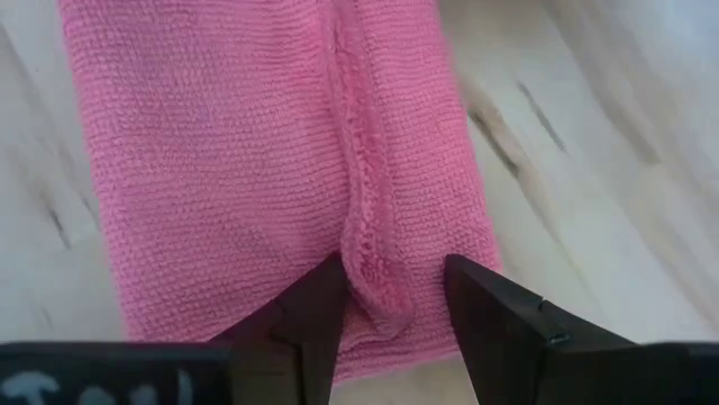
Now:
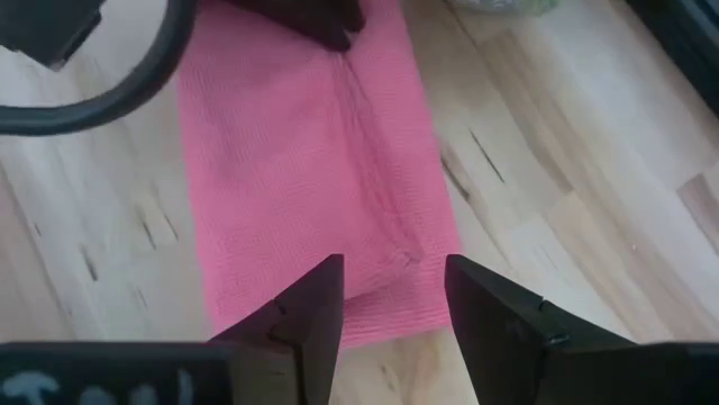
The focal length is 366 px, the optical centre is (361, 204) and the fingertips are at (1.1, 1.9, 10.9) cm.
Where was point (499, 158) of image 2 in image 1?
[558, 118]
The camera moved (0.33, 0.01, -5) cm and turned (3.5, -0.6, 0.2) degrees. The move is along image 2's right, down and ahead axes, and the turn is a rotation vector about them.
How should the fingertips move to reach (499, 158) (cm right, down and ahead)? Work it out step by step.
Match in image 1: (558, 118)
Lens distortion: small
Corrected for the turn = (558, 118) rotated by (-3.5, 0.6, -0.2) degrees = (560, 140)
Disparity in x = 560 - 499 = 61 px
Pixels from centre = 560 - 361 = 199 px
Depth = (focal length · move right - pixels from centre · move ahead) / disparity = (366 · 0.33 - 199 · (-5)) / 61 = (120.78 - (-995)) / 61 = 1115.78 / 61 = 18.3 cm
Right of the camera = (x - centre x) · depth / focal length = (499 - 361) · 18.3 / 366 = 6.9 cm
Down from the camera = (y - centre y) · depth / focal length = (158 - 204) · 18.3 / 366 = -2.3 cm
Offset = (right, down, depth) - fingertips = (6.9, -2.3, 18.3) - (1.1, 1.9, 10.9) = (5.8, -4.2, 7.4) cm
Between the fingers? no
